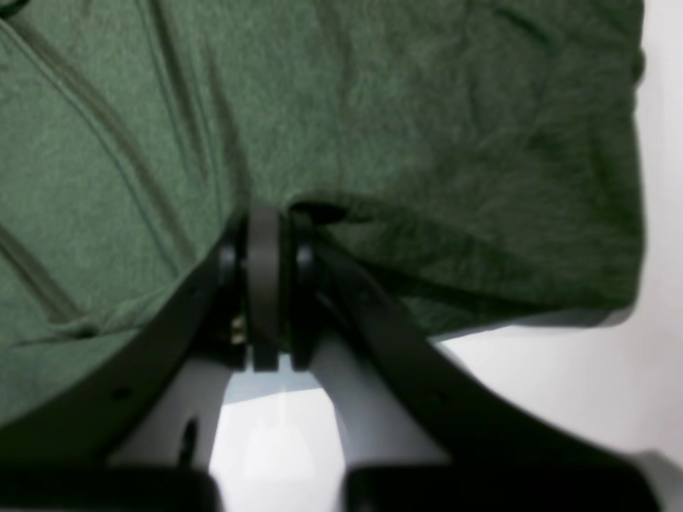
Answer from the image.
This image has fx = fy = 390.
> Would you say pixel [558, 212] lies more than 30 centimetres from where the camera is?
no
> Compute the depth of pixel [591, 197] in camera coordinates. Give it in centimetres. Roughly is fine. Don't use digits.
fourteen centimetres
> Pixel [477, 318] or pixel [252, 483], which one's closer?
pixel [477, 318]
